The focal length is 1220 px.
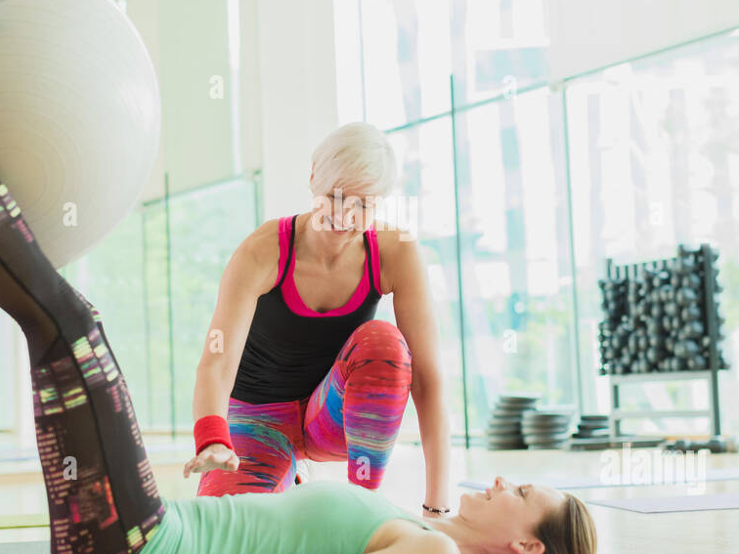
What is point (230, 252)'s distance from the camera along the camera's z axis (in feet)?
21.7

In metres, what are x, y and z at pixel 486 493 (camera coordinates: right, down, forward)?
(0.18, 0.33, 1.86)

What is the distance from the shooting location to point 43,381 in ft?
5.56

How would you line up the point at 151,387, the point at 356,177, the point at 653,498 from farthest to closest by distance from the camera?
the point at 151,387, the point at 653,498, the point at 356,177

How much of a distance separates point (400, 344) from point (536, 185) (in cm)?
581

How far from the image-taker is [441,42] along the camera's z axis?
895 centimetres

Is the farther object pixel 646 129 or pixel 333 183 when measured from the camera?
pixel 646 129

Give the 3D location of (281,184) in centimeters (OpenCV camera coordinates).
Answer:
(-49, -51, 676)

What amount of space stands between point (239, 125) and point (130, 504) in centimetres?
517

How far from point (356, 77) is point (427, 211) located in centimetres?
140

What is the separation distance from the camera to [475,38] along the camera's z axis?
8630 mm

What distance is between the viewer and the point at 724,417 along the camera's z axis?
7019 mm

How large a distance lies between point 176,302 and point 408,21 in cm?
361

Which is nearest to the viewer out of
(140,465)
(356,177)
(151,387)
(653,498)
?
(140,465)

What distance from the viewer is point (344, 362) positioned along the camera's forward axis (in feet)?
8.28

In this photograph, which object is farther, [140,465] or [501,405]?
[501,405]

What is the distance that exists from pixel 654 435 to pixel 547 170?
2035 millimetres

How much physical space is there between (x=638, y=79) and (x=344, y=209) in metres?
5.43

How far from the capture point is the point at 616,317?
6.68 m

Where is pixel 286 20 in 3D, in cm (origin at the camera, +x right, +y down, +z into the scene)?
(-47, -145, 687)

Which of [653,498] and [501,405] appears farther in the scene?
[501,405]

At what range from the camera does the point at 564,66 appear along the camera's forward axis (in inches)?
300

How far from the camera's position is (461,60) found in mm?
8717
